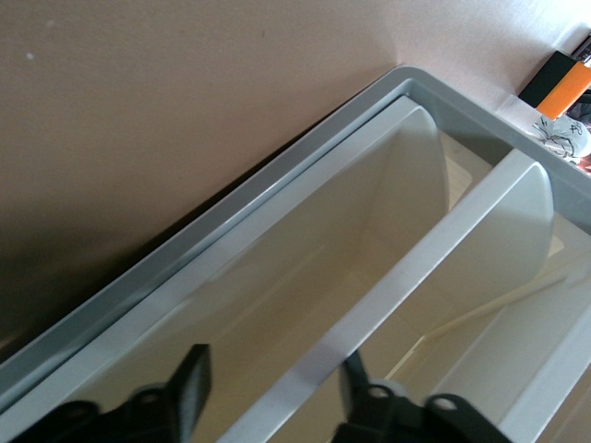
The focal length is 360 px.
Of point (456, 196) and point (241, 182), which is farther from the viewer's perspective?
point (456, 196)

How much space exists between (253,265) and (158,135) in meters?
0.084

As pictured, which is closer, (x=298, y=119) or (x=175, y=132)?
(x=175, y=132)

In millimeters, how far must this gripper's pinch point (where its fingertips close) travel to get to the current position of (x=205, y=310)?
41

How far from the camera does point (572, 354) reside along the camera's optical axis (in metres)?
0.145

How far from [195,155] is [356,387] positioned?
10.2cm

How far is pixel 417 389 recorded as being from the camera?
0.264m

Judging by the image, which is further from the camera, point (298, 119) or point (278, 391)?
point (298, 119)

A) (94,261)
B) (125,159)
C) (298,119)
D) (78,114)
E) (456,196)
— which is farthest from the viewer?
(456,196)

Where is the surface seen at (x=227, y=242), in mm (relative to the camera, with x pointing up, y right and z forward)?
(-7, -31, 159)

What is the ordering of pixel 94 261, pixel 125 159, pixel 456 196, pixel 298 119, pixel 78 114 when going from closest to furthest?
pixel 78 114 < pixel 125 159 < pixel 94 261 < pixel 298 119 < pixel 456 196

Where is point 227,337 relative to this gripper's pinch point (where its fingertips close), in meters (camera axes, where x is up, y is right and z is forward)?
(-0.009, -0.035, 0.062)

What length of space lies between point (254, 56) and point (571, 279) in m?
0.192

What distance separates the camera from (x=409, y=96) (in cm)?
20.2

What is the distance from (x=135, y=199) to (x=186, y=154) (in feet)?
0.083

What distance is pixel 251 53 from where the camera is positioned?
4.74 inches

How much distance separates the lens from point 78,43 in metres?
0.082

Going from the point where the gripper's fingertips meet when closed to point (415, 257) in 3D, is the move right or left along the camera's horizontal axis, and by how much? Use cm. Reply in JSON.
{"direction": "right", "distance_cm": 6.0}

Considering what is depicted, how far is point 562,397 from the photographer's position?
137 mm

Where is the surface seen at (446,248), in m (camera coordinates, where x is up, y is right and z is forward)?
(-0.010, 0.064, 0.155)

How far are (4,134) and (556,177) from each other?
0.711 feet

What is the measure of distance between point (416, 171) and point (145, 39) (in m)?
0.178

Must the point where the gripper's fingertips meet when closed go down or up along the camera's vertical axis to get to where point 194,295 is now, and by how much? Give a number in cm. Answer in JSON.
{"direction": "up", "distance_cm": 3.2}

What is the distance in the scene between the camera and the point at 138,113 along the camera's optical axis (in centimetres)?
10.6

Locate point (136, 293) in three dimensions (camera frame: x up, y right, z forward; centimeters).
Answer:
(-2.7, -6.6, 14.5)

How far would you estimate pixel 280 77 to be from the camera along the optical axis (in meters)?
0.139

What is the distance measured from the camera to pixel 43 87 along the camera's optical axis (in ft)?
0.273
